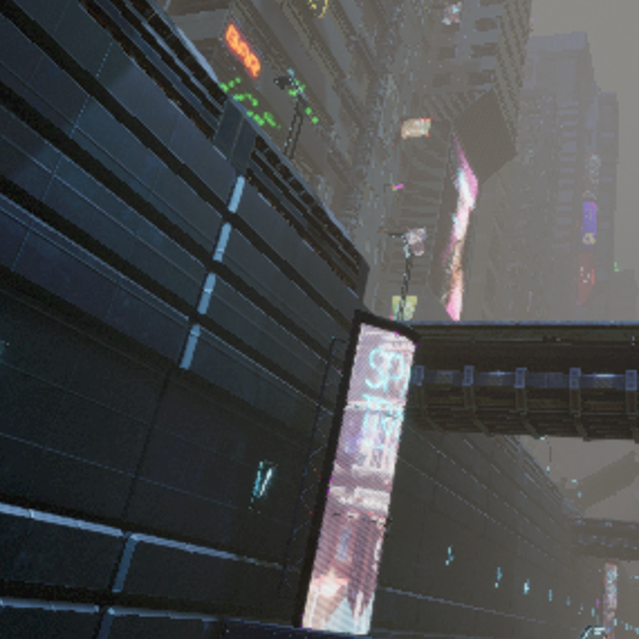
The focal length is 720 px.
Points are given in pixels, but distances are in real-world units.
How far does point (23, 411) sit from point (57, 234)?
7.10ft

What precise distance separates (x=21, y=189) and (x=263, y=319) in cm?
518

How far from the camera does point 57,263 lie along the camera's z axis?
381 inches

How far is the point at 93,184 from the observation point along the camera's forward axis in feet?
33.2

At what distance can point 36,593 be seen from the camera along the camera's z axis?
9.83 metres

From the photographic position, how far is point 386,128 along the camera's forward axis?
49.2 metres

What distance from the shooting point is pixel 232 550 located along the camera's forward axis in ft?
44.5

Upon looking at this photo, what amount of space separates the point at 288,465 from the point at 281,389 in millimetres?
1688

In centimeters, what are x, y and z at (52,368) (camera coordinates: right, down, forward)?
(-318, 58, 994)

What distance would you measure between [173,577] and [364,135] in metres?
34.2

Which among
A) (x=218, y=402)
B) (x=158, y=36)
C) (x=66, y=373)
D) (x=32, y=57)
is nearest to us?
(x=32, y=57)

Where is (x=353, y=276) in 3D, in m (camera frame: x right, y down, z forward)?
(0.94, -1.06, 17.66)

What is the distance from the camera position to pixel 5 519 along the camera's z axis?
361 inches

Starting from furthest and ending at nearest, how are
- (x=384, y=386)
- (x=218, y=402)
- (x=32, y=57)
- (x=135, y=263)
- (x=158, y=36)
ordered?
(x=384, y=386), (x=218, y=402), (x=158, y=36), (x=135, y=263), (x=32, y=57)

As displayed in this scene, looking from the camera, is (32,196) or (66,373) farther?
(66,373)

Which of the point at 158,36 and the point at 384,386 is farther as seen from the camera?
the point at 384,386

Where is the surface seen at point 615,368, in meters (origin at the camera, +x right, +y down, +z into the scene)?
(7.14, 1.20, 16.26)

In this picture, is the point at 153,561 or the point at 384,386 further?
the point at 384,386

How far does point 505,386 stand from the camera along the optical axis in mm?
17315

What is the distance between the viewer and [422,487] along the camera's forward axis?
67.5 feet

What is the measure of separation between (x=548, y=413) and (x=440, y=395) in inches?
112

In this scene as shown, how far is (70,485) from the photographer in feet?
33.5

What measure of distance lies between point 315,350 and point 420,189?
42127 millimetres
